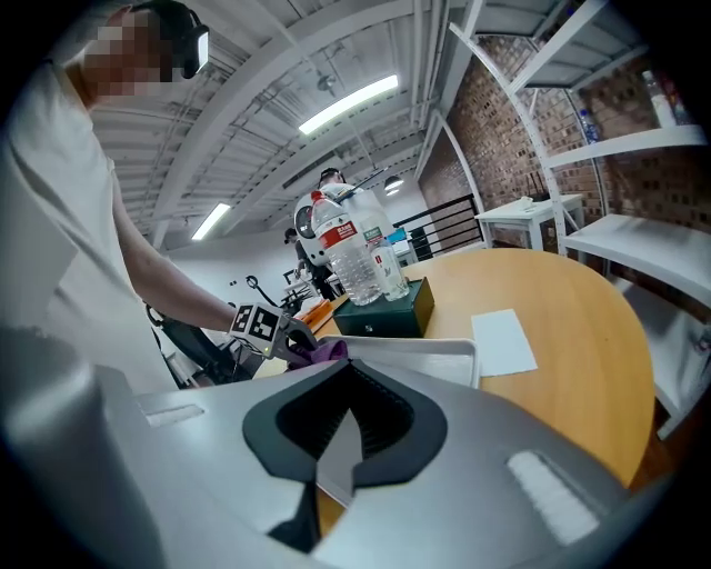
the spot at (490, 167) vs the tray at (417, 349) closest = tray at (417, 349)
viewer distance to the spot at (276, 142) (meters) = 2.09
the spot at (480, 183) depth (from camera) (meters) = 2.11
